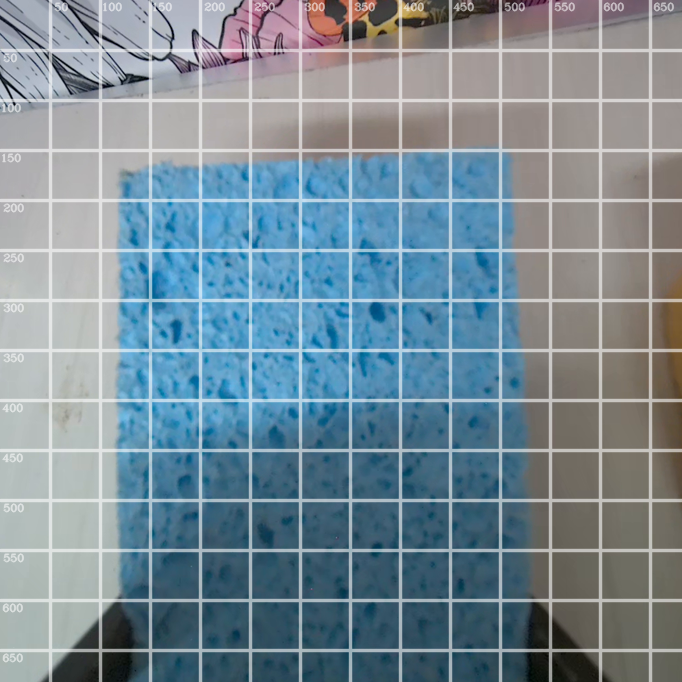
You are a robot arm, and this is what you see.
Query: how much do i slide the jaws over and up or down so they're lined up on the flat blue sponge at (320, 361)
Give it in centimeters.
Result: right by 0.1 and up by 4.8
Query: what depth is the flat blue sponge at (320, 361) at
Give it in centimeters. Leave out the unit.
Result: 7.8
